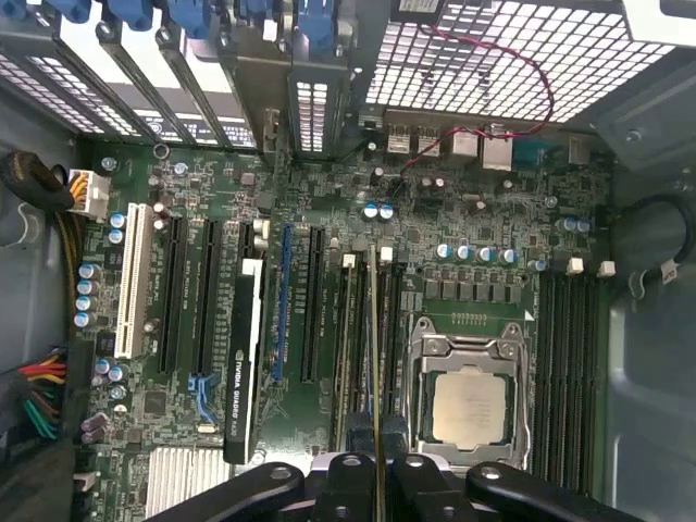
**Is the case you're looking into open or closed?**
It is open, with its insides exposed.

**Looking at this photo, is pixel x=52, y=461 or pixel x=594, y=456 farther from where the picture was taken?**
The more distant is pixel x=594, y=456.

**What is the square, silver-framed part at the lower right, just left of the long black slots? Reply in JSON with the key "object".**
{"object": "CPU in its socket"}

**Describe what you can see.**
Your black gripper is in front of a green motherboard inside a desktop computer, with expansion slots, bundled cables and a perforated metal panel at the top.

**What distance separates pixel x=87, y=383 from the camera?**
236 mm from the camera.

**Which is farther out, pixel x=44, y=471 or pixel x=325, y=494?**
Pixel x=44, y=471 is more distant.

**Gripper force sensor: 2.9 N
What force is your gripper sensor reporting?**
2.9 N

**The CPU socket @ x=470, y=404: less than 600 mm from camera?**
yes

